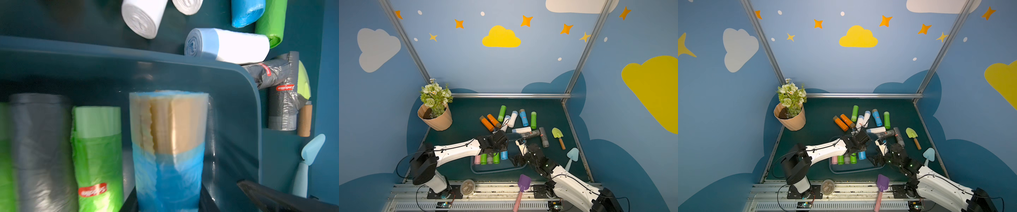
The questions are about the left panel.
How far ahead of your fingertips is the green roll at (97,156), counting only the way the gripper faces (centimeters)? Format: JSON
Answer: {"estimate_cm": 1.7}
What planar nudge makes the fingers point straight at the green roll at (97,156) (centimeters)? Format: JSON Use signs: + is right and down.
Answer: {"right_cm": -6.4, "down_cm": -0.7}
